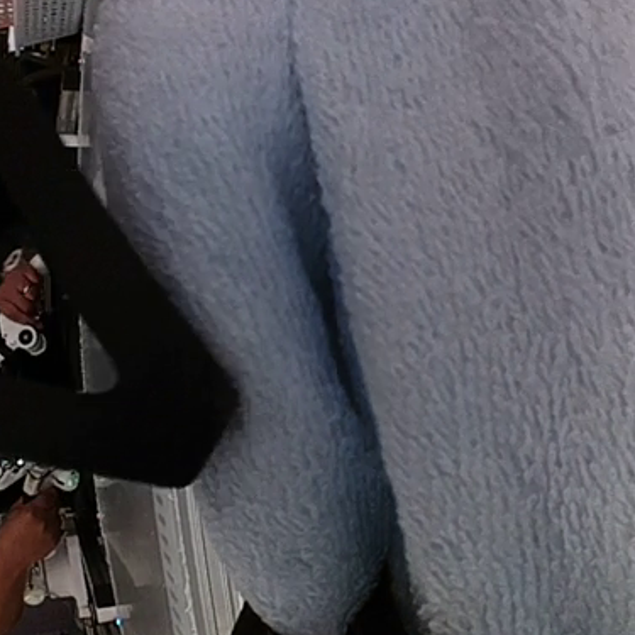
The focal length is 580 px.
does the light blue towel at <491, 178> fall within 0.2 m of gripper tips yep
